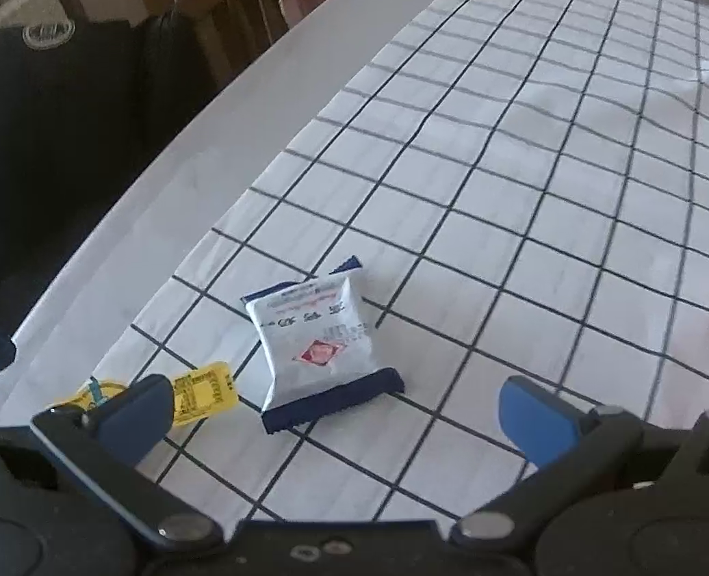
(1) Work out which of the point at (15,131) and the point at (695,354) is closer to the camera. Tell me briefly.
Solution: The nearer one is the point at (695,354).
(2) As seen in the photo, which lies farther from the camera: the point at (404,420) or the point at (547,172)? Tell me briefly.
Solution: The point at (547,172) is further.
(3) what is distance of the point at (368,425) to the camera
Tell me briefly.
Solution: Approximately 0.228 m.
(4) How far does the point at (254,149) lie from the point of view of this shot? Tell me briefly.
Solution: The depth is 0.342 m.
